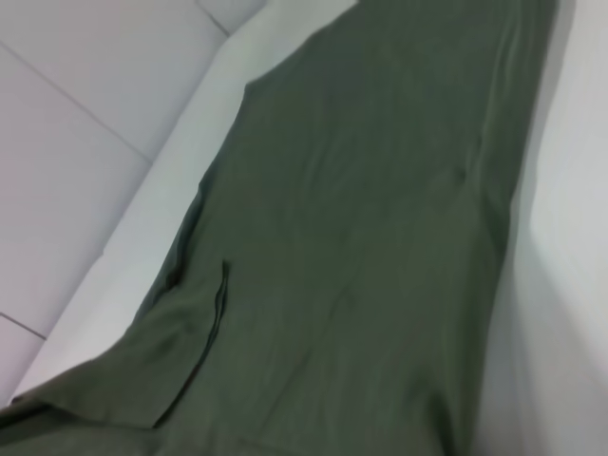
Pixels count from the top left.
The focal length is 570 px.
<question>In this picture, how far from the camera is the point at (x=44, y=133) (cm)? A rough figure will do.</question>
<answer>Somewhere near 100 centimetres.</answer>
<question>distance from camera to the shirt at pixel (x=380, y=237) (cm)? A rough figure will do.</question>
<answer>Approximately 39 centimetres.</answer>
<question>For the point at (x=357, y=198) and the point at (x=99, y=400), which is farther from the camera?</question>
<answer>The point at (x=99, y=400), it's more distant.</answer>
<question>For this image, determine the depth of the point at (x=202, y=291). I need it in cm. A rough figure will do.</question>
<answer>About 54 centimetres from the camera.</answer>
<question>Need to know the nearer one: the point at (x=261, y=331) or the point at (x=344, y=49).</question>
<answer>The closer one is the point at (x=261, y=331).</answer>
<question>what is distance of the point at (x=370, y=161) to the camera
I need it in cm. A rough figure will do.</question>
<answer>I'd estimate 46 centimetres.</answer>
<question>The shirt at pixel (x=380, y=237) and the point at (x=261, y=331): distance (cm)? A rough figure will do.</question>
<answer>About 12 centimetres, straight-line.</answer>
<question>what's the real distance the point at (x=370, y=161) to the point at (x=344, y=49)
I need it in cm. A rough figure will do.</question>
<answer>About 27 centimetres, straight-line.</answer>
